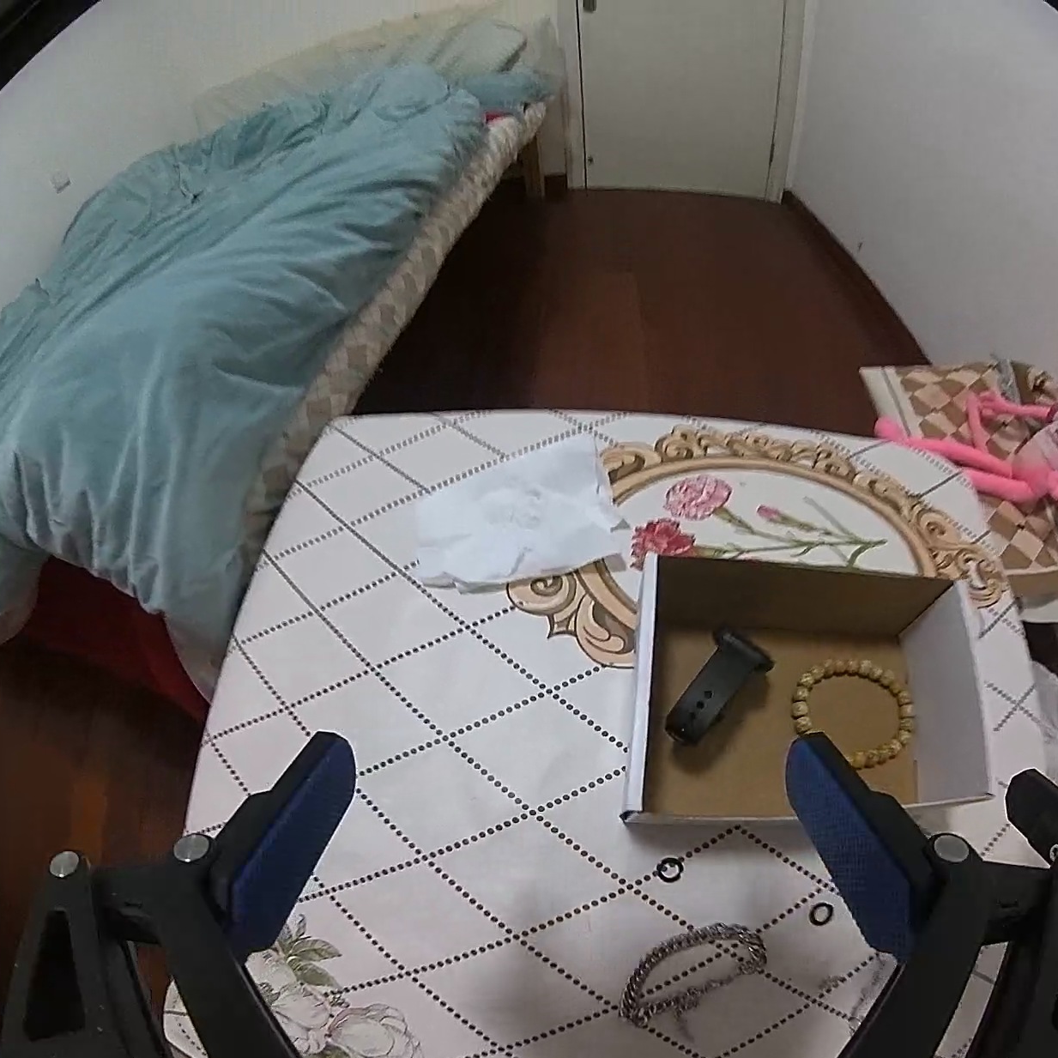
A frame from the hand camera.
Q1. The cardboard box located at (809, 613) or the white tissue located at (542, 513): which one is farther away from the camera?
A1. the white tissue

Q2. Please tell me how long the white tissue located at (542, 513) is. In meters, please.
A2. 0.133 m

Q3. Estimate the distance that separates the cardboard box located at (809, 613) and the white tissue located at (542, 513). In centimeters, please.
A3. 17.3 cm

